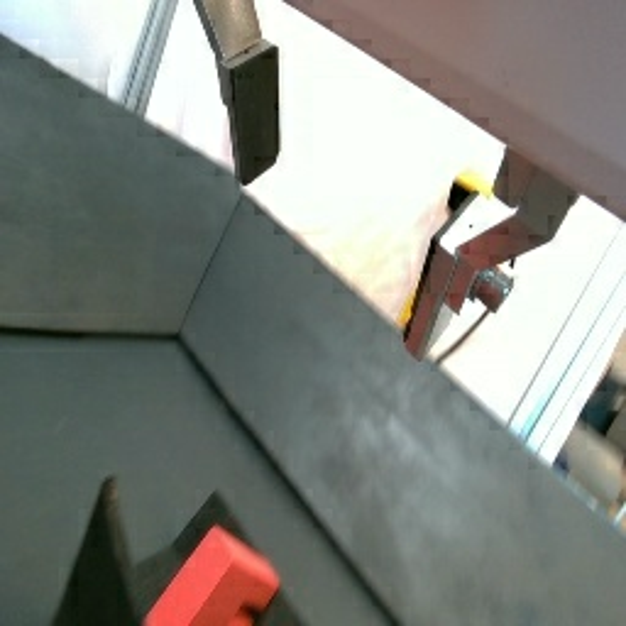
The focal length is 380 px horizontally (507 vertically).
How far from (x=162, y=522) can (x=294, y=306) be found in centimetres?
26.7

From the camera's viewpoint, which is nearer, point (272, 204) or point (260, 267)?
point (260, 267)

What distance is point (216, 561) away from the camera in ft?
0.54

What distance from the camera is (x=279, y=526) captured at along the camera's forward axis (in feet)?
1.15

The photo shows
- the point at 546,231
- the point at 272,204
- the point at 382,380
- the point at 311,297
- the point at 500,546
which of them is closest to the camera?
the point at 546,231

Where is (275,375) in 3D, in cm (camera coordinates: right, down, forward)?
(-3.6, 5.3, 45.5)

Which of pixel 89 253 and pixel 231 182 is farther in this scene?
pixel 231 182

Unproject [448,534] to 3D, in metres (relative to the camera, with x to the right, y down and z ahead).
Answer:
(0.138, 0.158, 0.366)

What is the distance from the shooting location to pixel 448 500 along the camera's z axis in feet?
1.25

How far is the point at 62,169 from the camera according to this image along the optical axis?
38.0 cm

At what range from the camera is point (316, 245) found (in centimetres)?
62.7

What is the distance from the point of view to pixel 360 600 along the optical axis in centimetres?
34.0

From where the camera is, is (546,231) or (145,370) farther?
(145,370)

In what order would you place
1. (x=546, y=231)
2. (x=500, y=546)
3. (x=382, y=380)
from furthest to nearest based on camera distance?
1. (x=382, y=380)
2. (x=500, y=546)
3. (x=546, y=231)

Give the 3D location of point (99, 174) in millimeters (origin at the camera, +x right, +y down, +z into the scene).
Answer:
(-225, -115, 413)

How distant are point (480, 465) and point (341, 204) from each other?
35.6 centimetres

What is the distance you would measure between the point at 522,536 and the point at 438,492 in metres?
0.08

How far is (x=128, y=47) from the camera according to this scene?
0.87m

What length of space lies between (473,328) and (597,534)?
0.725 feet

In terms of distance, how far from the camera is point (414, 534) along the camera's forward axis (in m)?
0.37

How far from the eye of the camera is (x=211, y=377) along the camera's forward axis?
1.501 feet

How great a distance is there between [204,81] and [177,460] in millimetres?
647

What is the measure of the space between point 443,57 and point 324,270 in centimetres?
46.4
